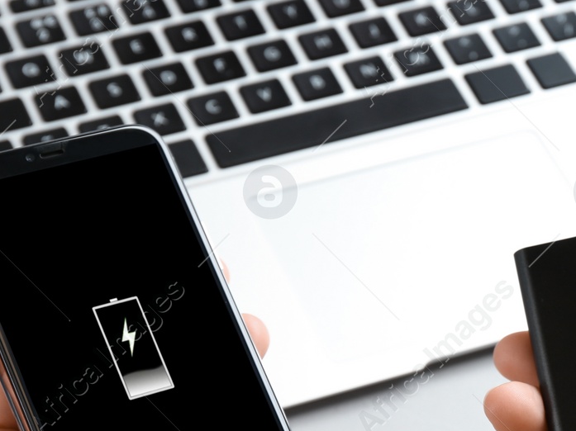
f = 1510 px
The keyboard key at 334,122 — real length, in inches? ~3.4 inches
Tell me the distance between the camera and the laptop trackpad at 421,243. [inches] ~19.1 inches
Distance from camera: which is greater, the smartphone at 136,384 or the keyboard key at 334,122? the keyboard key
